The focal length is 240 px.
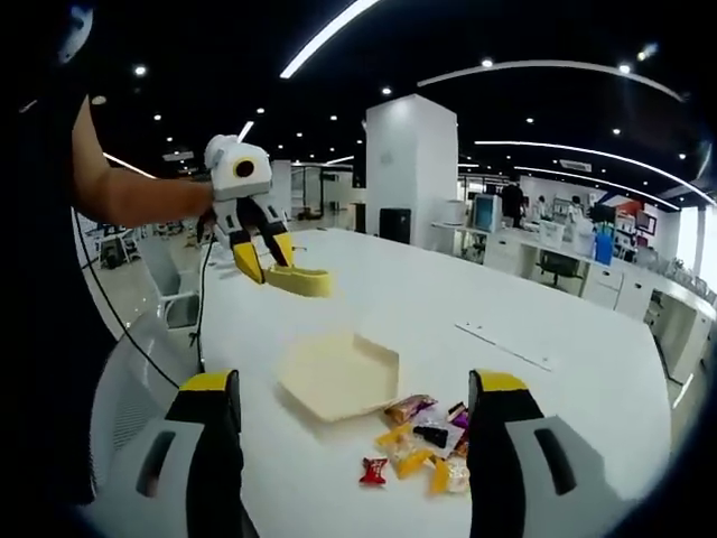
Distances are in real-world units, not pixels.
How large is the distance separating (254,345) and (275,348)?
49 mm

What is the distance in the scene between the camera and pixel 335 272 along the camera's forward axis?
0.958 m

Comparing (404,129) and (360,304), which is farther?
(404,129)

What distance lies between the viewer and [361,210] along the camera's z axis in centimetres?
393.0

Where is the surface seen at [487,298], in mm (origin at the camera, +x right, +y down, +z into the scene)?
(454, 95, 714)

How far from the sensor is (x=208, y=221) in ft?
0.851

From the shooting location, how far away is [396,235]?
3.017 meters

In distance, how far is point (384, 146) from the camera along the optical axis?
3110 millimetres

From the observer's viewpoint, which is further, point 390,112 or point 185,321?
point 390,112

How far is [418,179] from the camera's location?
9.241ft

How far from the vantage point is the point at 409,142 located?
2760mm

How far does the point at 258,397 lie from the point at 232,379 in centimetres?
31.6

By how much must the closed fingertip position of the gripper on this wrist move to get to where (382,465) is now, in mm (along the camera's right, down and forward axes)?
(24, 193, 97)

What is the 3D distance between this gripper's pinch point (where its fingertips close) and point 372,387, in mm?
286

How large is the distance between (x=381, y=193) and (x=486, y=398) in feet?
11.507

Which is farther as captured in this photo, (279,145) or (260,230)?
(279,145)

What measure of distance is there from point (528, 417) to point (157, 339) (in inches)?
19.29

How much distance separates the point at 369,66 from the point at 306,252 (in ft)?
8.564

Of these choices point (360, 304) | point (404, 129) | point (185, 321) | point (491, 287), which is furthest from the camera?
point (404, 129)

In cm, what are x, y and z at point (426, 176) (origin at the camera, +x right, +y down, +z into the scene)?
(95.3, -125.3, 287.9)

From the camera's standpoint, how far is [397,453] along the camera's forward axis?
0.777 feet

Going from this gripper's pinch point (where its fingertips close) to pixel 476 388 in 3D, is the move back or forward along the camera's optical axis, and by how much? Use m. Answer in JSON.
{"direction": "back", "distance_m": 0.042}

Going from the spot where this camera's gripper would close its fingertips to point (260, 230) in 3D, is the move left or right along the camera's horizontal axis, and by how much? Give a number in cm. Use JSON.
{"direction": "left", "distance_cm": 13.1}

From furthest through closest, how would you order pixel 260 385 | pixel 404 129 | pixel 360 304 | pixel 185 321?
pixel 404 129 → pixel 185 321 → pixel 360 304 → pixel 260 385

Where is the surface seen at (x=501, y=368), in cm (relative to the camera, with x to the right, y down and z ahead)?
(30.5, 20.3, 39.4)

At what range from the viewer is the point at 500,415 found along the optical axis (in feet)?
0.205

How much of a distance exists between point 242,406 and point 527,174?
7.358m
